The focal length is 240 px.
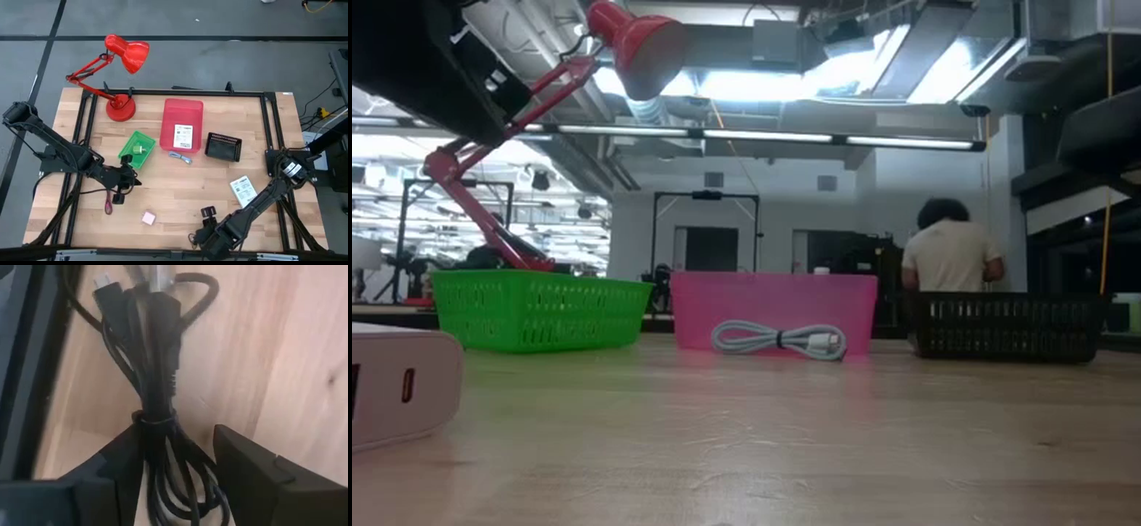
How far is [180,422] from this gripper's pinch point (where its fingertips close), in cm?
1.2

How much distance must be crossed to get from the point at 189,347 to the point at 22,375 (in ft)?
0.222

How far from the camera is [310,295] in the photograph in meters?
0.102

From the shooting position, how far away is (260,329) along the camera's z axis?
101mm

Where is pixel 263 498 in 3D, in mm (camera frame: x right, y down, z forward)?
(25, 28, 67)

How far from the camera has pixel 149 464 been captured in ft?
0.302

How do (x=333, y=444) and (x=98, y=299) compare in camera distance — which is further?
(x=333, y=444)

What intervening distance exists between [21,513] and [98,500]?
1.5 centimetres

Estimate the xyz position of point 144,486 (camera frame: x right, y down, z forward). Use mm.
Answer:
(-13, 38, 97)

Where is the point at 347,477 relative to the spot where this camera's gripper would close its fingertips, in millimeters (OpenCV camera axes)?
(76, 19, 2)

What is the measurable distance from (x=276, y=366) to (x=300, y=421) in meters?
0.027

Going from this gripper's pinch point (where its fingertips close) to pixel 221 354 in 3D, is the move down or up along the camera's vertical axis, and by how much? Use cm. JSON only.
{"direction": "up", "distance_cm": 3.5}

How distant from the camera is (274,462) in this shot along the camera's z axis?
0.072 meters

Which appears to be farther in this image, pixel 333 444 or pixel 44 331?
pixel 333 444

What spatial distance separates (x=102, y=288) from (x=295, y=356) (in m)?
0.083

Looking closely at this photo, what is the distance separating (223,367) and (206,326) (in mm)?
18

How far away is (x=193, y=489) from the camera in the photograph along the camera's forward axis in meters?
0.096

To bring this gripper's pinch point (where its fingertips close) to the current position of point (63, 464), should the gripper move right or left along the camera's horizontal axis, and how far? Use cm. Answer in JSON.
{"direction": "left", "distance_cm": 5.0}

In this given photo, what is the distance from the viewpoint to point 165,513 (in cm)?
10.0

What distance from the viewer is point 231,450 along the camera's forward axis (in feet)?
0.277

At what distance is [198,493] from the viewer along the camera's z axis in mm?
100

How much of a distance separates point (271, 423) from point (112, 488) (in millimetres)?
76

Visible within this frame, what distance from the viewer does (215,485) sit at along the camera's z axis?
98 millimetres

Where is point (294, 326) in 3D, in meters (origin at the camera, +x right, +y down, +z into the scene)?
(0.051, -0.029, 0.102)
